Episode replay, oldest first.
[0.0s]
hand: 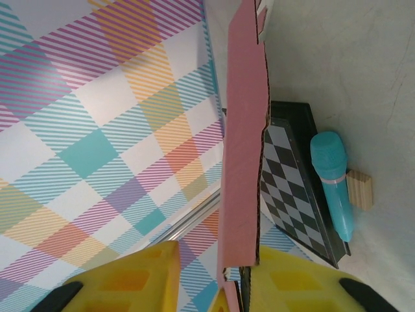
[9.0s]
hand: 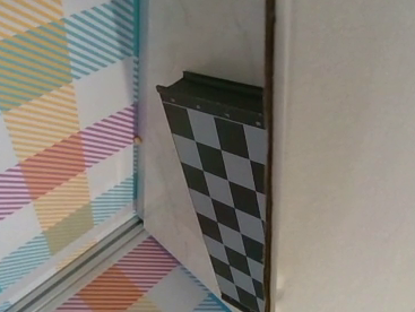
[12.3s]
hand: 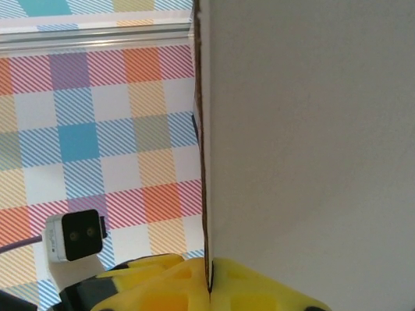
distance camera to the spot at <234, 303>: 69 millimetres
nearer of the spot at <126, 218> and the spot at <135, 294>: The spot at <135, 294>
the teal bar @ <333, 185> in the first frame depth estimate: 368 millimetres
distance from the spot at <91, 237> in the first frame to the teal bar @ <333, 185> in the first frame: 579 millimetres
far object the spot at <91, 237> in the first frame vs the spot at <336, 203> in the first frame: The spot at <91, 237> in the first frame
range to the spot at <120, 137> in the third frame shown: 749 millimetres
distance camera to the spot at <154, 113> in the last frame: 770 millimetres
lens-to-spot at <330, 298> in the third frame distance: 156 millimetres
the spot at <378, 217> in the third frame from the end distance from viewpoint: 385 millimetres
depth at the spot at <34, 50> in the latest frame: 725 millimetres
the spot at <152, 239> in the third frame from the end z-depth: 851 millimetres
